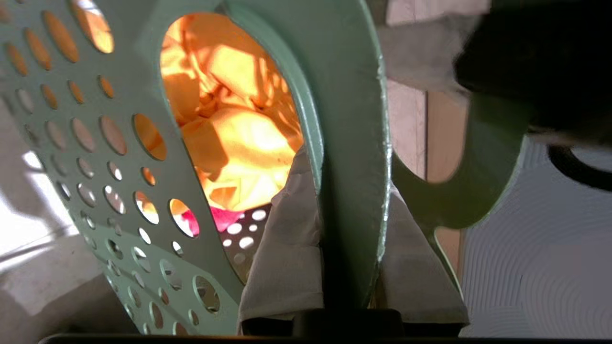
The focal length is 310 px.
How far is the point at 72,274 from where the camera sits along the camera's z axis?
0.381 meters

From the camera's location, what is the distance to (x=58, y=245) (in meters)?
0.371

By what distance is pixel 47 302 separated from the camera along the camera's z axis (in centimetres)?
36.8

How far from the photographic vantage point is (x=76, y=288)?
0.385 m

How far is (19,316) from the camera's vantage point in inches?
13.97

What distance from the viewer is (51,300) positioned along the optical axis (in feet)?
1.215

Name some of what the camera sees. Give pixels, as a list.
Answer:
- clothes (239, 129)

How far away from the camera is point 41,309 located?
0.365m
